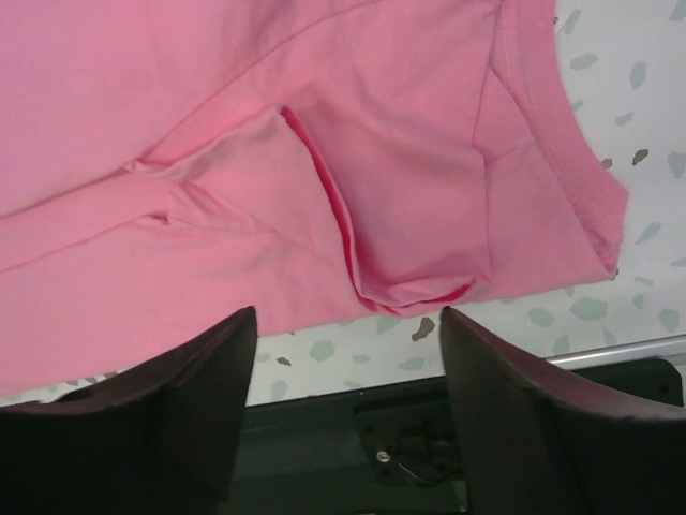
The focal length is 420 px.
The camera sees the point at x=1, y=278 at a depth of 0.31 meters.
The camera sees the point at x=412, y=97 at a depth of 0.22 meters.
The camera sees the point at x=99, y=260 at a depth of 0.29 meters.
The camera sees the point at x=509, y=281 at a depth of 0.24 meters.
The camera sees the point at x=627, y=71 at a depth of 0.20 meters.
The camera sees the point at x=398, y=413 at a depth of 0.29 meters.
